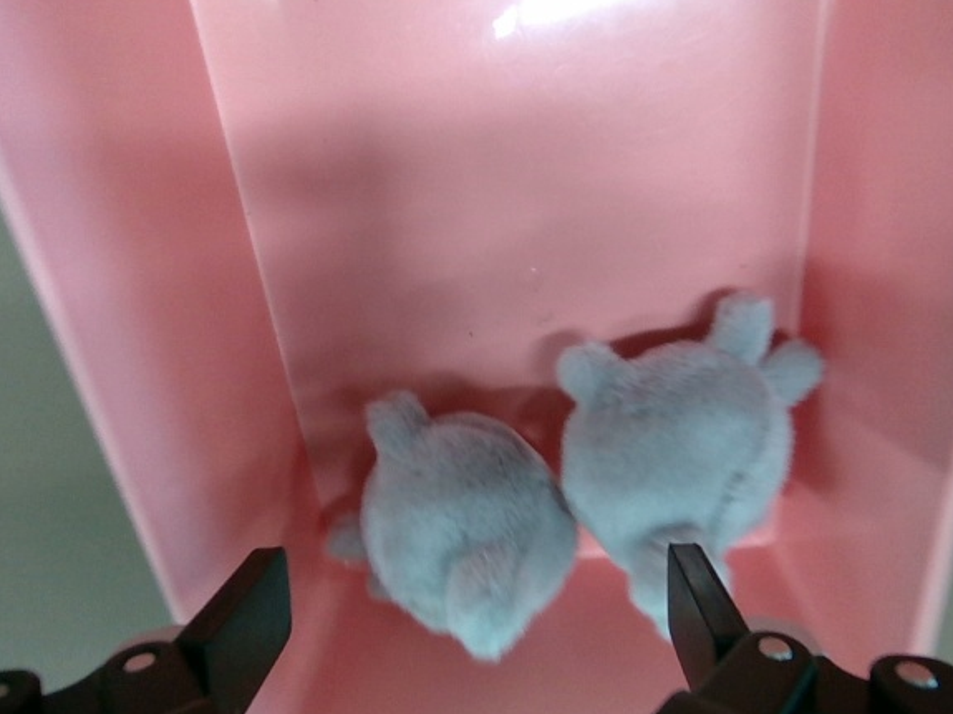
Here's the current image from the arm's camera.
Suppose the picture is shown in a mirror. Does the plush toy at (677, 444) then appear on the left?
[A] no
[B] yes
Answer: [B]
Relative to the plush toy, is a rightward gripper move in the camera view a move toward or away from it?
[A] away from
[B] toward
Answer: [B]
